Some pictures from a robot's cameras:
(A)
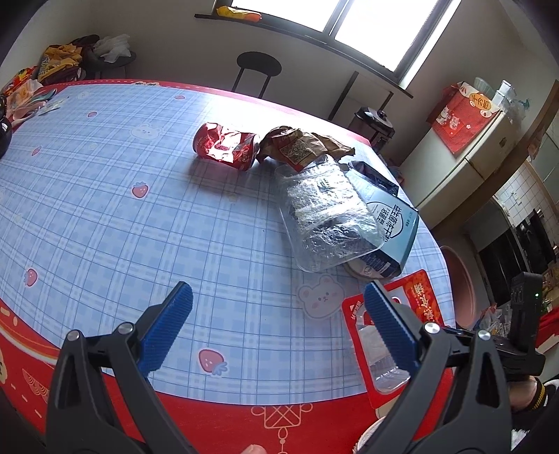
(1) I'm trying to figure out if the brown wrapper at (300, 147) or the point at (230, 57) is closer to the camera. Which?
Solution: brown wrapper at (300, 147)
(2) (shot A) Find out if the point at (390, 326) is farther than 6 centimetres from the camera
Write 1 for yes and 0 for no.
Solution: 1
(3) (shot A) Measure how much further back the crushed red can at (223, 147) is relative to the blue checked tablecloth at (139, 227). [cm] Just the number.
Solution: 8.1
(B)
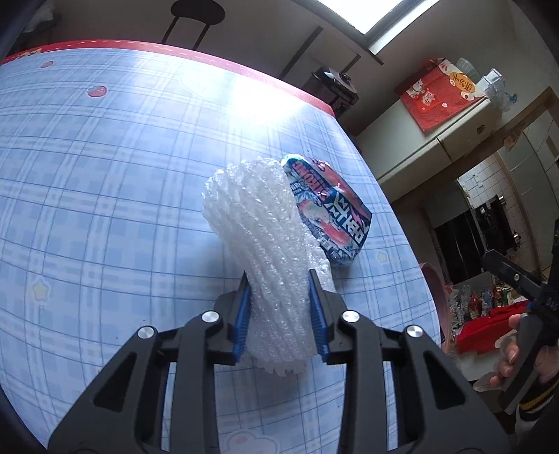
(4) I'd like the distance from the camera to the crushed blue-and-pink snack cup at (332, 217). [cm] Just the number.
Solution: 19.4
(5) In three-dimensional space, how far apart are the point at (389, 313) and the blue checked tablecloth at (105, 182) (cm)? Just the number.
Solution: 30.6
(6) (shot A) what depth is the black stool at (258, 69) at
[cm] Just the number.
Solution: 92.1
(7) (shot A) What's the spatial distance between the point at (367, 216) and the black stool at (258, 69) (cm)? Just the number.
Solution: 107.6
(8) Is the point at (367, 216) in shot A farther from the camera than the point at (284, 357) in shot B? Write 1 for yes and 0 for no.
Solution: 1
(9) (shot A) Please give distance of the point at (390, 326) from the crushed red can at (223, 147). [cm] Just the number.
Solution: 30.9
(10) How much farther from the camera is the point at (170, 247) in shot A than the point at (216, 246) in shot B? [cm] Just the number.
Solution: 7.3
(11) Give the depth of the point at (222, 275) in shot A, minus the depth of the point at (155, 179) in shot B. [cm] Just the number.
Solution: 8.5
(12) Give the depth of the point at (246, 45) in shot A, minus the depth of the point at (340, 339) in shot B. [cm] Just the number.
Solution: 83.9
